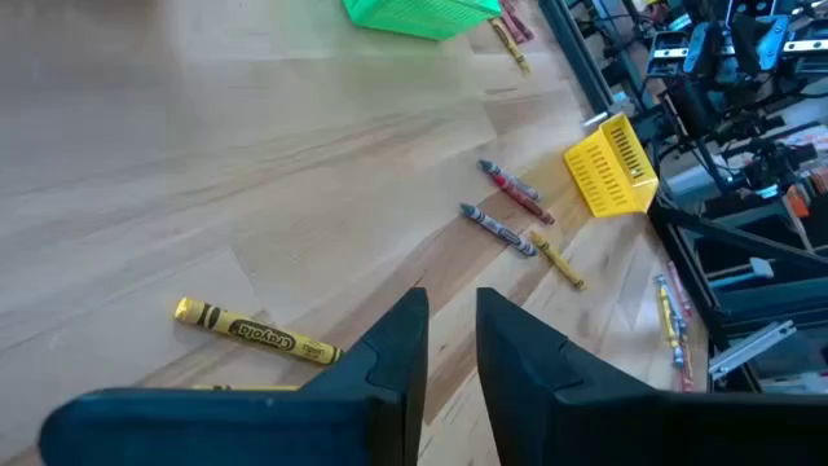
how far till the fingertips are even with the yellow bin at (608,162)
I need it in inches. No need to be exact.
Around 15 in forward.
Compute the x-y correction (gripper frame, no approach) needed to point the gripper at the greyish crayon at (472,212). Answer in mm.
The gripper should go 32 mm right and 38 mm down.
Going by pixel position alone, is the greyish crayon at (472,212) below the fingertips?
No.
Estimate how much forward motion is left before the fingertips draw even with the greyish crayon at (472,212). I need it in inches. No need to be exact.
That'd be 8 in.
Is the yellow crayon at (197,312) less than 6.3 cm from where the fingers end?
no
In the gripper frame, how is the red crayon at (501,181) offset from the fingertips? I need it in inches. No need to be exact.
Measured from the fingertips in the gripper frame, the red crayon at (501,181) lies 3 in right, 1 in down and 11 in forward.
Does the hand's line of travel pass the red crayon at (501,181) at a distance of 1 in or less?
no
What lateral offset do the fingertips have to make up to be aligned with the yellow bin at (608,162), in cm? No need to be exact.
21 cm right, approximately.
